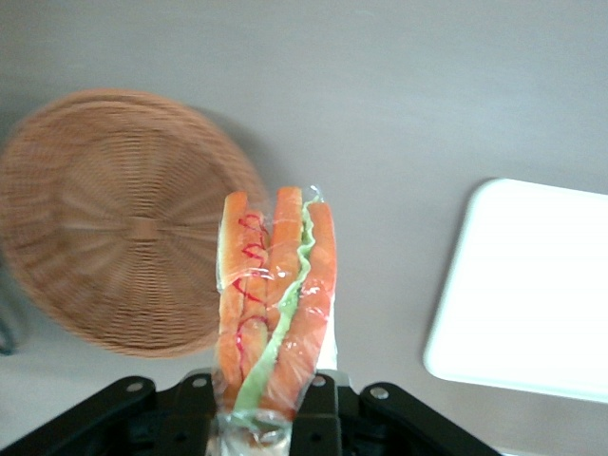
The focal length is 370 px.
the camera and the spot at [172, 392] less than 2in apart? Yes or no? no
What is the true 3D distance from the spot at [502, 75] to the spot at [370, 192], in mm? about 179mm
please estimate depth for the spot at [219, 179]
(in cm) about 40cm
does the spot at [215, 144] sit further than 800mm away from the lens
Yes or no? no
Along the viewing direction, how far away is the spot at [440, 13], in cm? about 36cm
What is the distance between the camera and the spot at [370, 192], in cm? about 42cm
